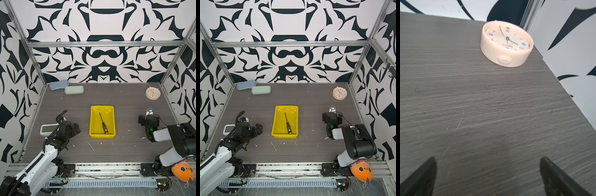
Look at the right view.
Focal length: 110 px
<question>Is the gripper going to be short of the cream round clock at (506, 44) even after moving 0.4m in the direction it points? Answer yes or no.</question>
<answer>no</answer>
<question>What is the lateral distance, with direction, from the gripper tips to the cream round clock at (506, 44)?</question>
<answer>2.9cm to the right</answer>
